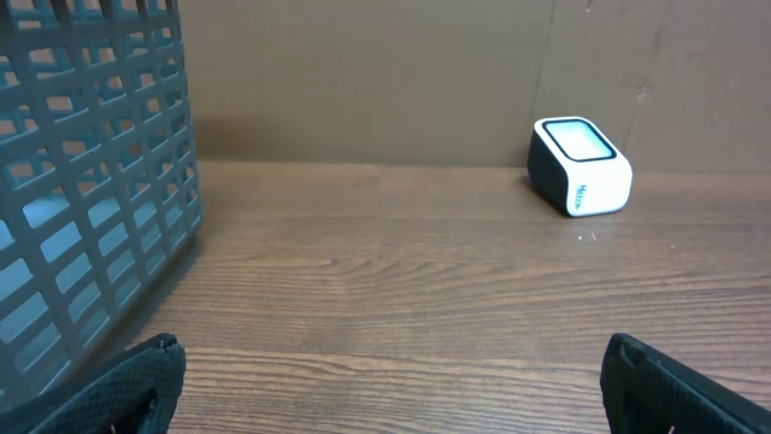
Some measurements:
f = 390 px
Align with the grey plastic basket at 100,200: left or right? Left
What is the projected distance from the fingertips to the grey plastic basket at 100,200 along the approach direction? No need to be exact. 15 cm
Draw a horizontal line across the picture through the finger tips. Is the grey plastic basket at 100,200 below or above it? Above
